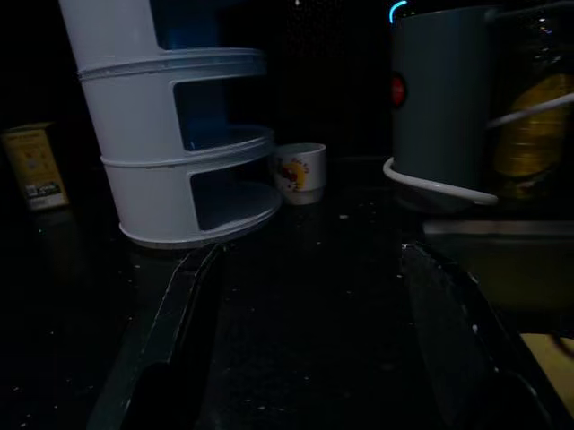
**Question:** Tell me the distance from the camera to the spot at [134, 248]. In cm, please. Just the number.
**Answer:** 44.9

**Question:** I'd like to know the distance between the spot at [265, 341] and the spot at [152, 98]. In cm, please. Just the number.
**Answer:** 28.0

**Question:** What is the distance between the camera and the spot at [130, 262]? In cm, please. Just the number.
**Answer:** 41.7

